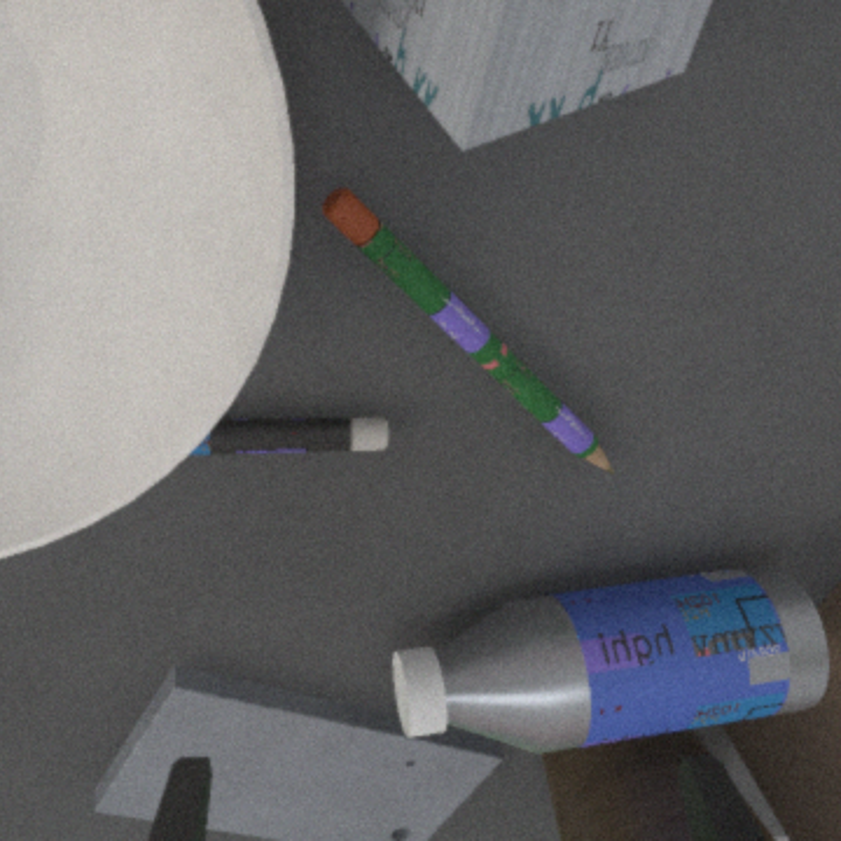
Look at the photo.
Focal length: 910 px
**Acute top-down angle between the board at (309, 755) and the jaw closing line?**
Roughly 30 deg.

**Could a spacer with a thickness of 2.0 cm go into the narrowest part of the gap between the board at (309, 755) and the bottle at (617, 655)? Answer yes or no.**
Yes.

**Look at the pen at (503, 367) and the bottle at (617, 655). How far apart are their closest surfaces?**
Roughly 4.8 cm.

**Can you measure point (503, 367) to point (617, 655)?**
Roughly 11.3 cm.

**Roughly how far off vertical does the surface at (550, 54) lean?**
Roughly 41 deg.

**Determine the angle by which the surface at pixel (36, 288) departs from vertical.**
Roughly 47 deg.

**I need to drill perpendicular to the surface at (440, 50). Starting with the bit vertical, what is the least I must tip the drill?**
Roughly 90 deg.

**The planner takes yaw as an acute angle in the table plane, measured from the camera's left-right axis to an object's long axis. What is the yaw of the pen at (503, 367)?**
Roughly 50 deg.

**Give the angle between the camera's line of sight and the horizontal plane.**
Roughly 52 deg.

